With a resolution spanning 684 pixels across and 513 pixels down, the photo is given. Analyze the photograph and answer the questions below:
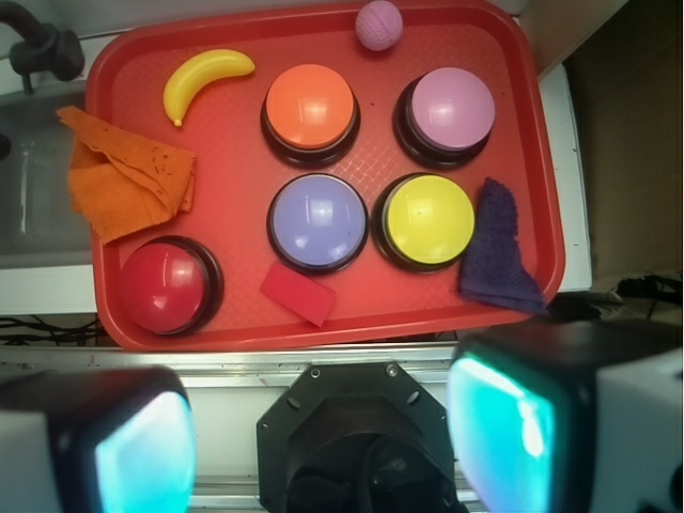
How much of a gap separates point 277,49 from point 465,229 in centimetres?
23.2

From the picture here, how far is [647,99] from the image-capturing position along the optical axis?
0.820ft

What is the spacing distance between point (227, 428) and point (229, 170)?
22.0 centimetres

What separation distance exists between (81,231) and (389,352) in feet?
0.959

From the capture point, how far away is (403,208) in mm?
275

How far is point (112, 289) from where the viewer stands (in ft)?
0.953

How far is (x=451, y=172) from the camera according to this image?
0.308 metres

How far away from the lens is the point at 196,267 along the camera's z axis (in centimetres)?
27.5

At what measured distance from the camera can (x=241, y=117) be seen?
30.9 centimetres

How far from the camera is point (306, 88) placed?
27.6cm

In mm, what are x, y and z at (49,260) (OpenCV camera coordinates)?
(-250, -1, 305)

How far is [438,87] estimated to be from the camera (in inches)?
11.01

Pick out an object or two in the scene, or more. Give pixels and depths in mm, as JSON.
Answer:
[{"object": "yellow button", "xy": [430, 219], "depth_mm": 274}, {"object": "banana", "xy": [204, 80], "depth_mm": 298}]

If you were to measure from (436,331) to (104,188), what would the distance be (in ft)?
0.967

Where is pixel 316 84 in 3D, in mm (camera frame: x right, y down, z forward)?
(-6, -141, 277)
